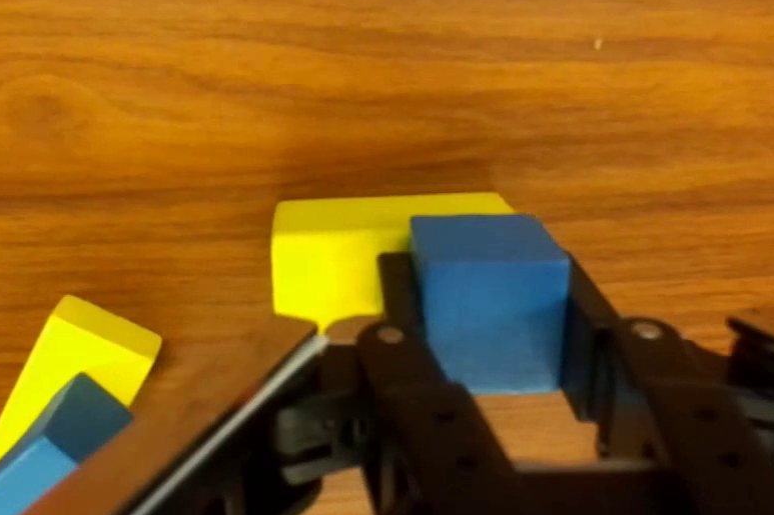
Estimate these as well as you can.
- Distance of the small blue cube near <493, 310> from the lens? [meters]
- Approx. 0.143 m
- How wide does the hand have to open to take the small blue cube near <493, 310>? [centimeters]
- Approx. 2.9 cm
